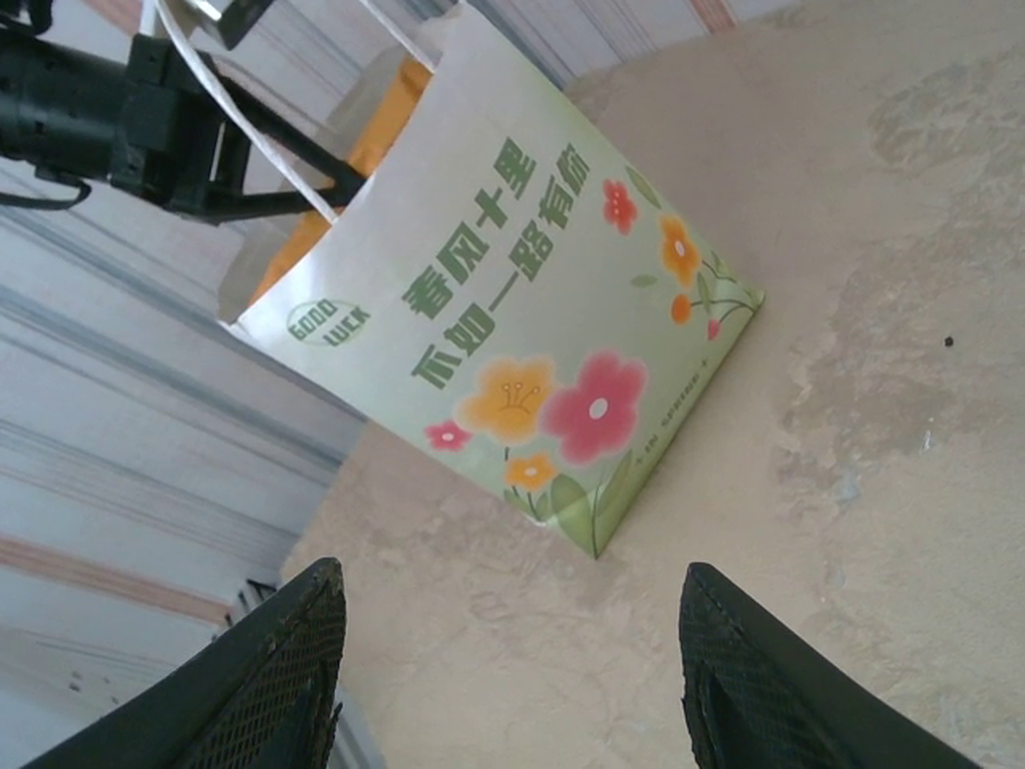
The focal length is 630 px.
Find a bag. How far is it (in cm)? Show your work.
Pixel: (510, 303)
Opposite edges: (409, 439), (610, 146)
Apparent size = sqrt((610 - 409)^2 + (439 - 146)^2) = 355 px
Physical size ≈ 17.9 cm
Distance = focal length * physical size / apparent size = 630 * 17.9 / 355 = 31.8 cm
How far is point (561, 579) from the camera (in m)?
0.421
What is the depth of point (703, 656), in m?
0.082
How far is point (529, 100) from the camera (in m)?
0.281
